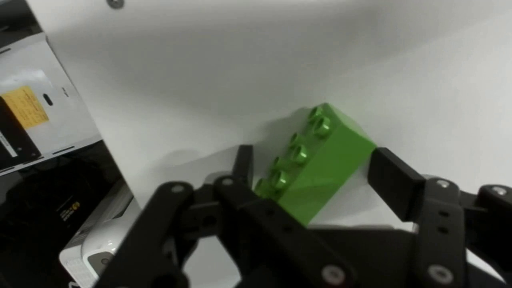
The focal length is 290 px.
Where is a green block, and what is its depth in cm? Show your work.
Location: (324, 168)
Opposite edges: (288, 145), (342, 185)
Size in the image = √((342 − 288)² + (185 − 145)²) = 67 px
Real size ≈ 3.3 cm
Depth = focal length × real size ÷ size in the image = 290 × 3.3 ÷ 67 = 14.3 cm
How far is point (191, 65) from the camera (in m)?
0.140
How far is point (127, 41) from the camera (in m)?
0.136
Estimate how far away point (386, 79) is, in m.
0.140
